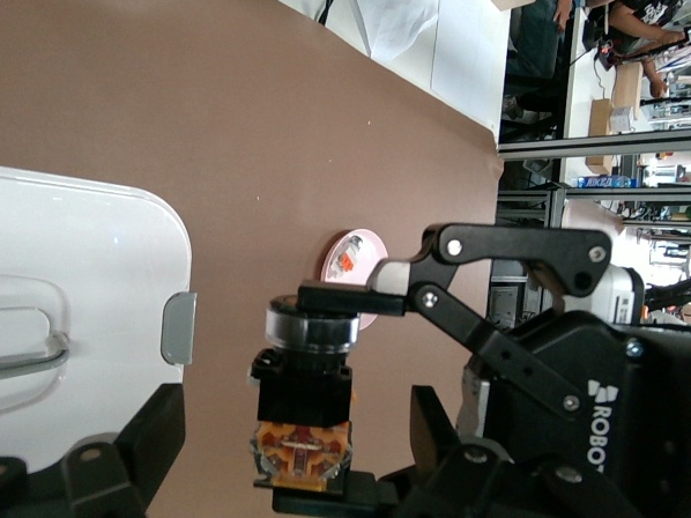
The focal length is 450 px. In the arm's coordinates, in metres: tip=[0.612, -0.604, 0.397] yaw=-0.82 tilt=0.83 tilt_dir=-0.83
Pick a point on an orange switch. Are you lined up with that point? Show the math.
Orange switch: at (301, 409)
Where the gripper would land if it went straight down: (296, 414)
Gap right in the picture ≈ -0.007 m
Gap up in the picture ≈ 0.008 m
Picture right, in the arm's axes = (cos(yaw), sin(yaw)) = (cos(-0.82), sin(-0.82)) = (0.682, -0.731)
Picture up, in the arm's axes = (-sin(yaw), cos(yaw)) = (0.731, 0.682)
Move = gap right × picture right + gap up × picture up = -0.007 × (0.682, -0.731) + 0.008 × (0.731, 0.682) = (0.001, 0.011) m
Target = tip + move = (0.612, -0.604) + (0.001, 0.011) = (0.613, -0.593) m
Distance to move = √(0.001² + 0.011²) = 0.011 m
Lined up (within 0.02 m)? 0.011 < 0.02, so yes
